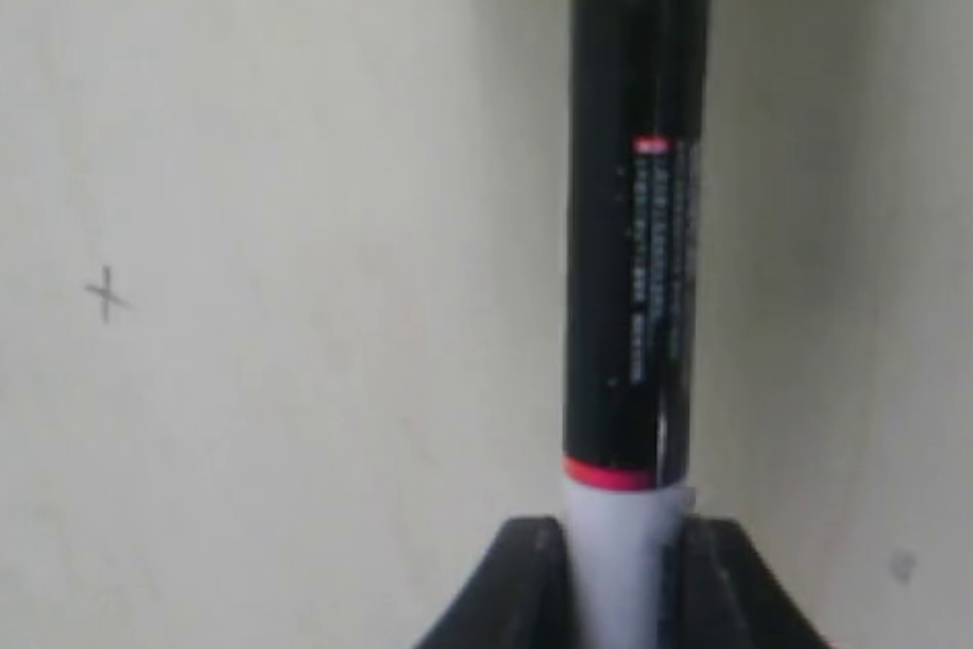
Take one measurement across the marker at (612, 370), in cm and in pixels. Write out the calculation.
True span ≈ 1.3 cm
Endpoints: (567, 370), (690, 372)
Apparent span = sqrt((690 - 567)^2 + (372 - 370)^2) = 123 px
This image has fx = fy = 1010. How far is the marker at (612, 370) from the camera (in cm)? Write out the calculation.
Depth = focal length * true span / apparent span = 1010 * 1.3 / 123 = 10.7 cm
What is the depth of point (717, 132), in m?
0.138
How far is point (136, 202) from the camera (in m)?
0.166
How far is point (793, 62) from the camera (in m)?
0.133
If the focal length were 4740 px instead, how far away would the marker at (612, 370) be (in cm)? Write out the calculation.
Depth = focal length * true span / apparent span = 4740 * 1.3 / 123 = 50.1 cm
